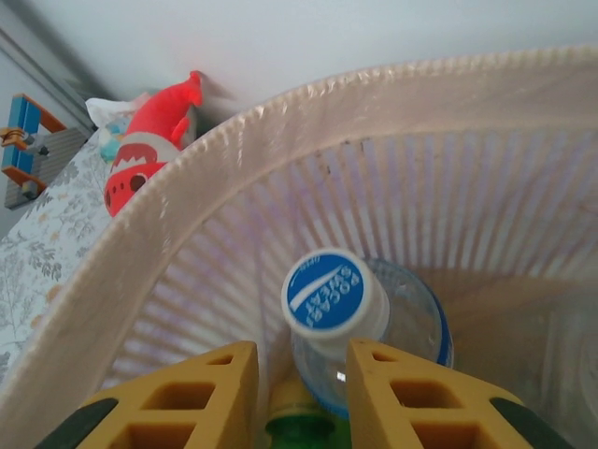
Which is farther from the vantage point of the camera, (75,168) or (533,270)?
(75,168)

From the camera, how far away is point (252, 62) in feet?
1.36

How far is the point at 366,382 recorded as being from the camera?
7.0 centimetres

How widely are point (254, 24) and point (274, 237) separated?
1.021ft

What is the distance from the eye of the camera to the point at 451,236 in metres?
0.14

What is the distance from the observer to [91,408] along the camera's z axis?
6.1cm

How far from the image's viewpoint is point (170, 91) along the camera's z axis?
1.606 ft

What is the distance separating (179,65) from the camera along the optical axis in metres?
0.51

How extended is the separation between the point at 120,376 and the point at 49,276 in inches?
20.82

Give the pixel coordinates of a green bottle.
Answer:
(299, 430)

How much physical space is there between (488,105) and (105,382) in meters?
0.12

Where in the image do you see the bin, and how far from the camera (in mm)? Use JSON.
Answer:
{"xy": [168, 215], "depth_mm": 97}

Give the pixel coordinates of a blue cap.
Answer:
(333, 296)

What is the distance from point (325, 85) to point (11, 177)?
76.0 cm

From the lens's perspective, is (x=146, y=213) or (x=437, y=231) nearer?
(x=146, y=213)

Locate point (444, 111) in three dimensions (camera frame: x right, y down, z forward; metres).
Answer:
(0.039, -0.030, 0.098)

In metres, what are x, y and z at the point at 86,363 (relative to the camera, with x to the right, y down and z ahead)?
(-0.051, 0.033, 0.087)

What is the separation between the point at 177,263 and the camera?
10.2 centimetres

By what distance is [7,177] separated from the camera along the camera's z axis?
64.6cm

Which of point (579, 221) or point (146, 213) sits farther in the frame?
point (579, 221)
